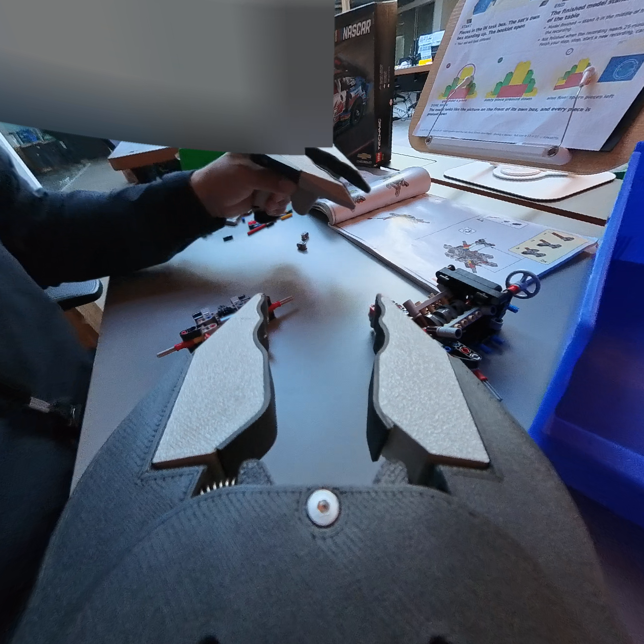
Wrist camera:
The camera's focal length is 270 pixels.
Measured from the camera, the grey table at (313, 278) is 33 cm away.
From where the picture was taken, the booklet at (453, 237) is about 35 cm away.
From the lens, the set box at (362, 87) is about 57 cm away.
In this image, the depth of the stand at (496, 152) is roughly 38 cm.
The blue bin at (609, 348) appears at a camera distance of 20 cm.
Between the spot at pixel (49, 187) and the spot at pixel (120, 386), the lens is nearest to the spot at pixel (120, 386).
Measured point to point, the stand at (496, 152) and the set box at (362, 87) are 36 cm apart.
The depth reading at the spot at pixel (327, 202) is 41 cm.
